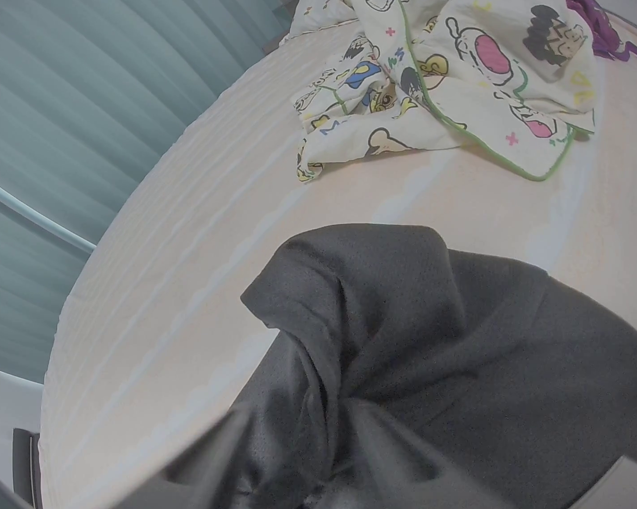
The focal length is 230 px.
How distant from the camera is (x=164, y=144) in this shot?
38.78 inches

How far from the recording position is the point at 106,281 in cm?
37.6

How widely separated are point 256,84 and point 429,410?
72.3 cm

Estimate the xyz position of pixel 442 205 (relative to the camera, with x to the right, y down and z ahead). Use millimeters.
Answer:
(67, -27, 119)

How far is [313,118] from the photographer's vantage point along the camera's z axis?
0.19m

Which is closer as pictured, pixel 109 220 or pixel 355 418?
pixel 355 418

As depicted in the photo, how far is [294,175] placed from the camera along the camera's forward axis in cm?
19.8

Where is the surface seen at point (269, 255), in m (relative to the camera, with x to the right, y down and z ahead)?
(-0.034, 0.001, 0.160)

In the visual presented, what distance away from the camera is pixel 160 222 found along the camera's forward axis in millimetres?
328

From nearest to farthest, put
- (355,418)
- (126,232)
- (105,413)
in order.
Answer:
(355,418) → (105,413) → (126,232)

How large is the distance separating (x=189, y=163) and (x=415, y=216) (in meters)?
0.46

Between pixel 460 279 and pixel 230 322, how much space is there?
0.14 meters

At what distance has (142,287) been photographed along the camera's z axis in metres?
0.25

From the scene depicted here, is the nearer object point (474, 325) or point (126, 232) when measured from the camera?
point (474, 325)

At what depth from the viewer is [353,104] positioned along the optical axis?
0.567 feet

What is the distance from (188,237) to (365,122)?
0.21 m

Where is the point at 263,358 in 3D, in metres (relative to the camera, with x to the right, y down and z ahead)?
(-0.033, 0.063, 0.129)

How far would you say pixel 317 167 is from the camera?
0.556 ft

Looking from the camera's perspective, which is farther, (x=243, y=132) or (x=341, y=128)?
(x=243, y=132)

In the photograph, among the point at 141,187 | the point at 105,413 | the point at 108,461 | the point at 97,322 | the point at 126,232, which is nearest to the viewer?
the point at 108,461

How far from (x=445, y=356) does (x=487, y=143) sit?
12.0cm

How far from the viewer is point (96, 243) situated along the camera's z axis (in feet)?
3.20

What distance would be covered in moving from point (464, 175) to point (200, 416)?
22.0 centimetres
